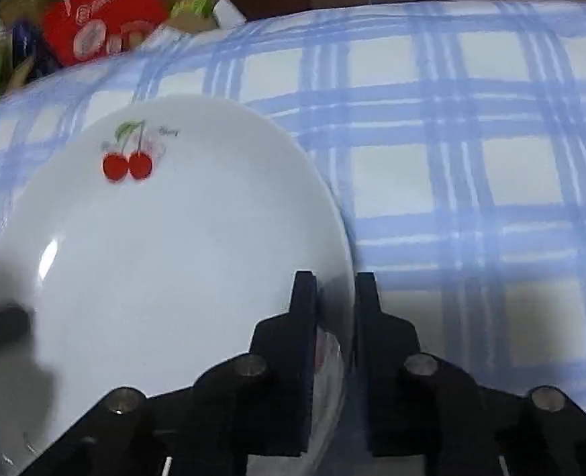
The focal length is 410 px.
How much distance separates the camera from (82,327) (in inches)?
6.73

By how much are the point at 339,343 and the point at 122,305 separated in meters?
0.104

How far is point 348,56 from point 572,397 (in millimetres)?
163

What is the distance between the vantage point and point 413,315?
0.417 ft

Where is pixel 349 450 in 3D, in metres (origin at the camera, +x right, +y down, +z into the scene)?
(0.016, 0.067, 0.117)

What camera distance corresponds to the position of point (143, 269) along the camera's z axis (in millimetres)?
171

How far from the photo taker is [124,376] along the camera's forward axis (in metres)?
0.158

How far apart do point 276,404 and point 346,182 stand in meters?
0.093

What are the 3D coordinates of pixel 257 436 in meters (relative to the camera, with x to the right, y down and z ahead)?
(-0.007, 0.036, 0.069)

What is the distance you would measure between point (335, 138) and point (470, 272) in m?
0.072

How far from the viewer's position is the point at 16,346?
16.8cm

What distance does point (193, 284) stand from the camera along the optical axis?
0.161 m

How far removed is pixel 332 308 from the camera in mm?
118

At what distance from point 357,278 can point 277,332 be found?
31 mm

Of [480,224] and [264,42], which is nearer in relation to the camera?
[480,224]

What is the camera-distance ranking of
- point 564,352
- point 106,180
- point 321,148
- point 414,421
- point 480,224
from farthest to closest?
point 106,180 → point 321,148 → point 480,224 → point 564,352 → point 414,421

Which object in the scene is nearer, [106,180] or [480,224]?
[480,224]

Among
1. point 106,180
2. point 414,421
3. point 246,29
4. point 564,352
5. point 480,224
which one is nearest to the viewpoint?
point 414,421

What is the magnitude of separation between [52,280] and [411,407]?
0.181 m

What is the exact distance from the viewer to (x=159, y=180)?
0.590 feet

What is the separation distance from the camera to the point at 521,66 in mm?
149

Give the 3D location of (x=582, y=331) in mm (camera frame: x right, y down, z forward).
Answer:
(93, 35, 110)

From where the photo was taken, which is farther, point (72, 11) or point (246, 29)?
point (72, 11)
